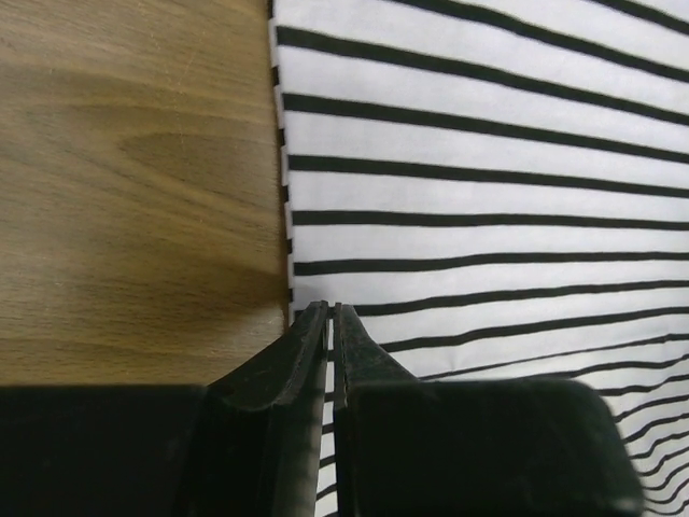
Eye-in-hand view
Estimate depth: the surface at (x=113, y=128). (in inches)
4.7
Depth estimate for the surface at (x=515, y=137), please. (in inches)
7.0
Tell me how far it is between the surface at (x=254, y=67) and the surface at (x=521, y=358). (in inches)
7.4
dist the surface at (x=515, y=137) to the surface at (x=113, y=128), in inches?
5.9
